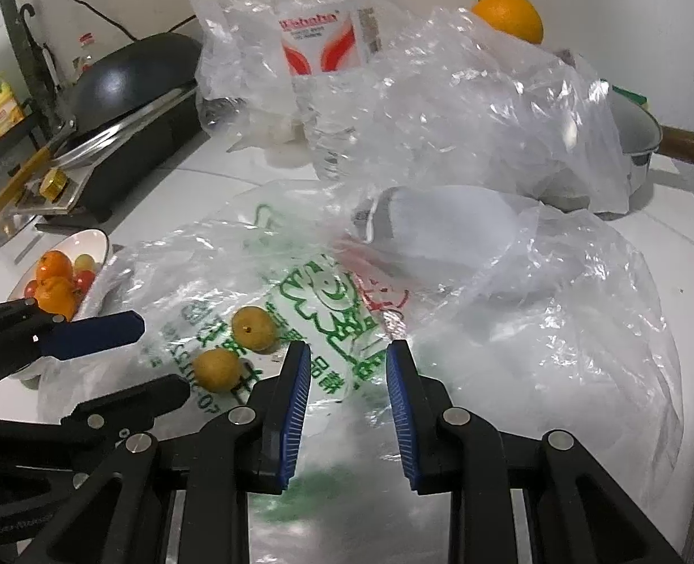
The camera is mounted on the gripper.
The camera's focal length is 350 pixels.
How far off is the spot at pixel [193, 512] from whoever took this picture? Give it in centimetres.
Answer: Maybe 5.0 cm.
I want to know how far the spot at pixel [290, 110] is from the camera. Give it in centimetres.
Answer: Close to 31.5 cm.
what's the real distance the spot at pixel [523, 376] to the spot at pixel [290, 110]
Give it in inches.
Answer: That's roughly 12.2 in.
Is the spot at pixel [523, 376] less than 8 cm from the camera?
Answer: nope
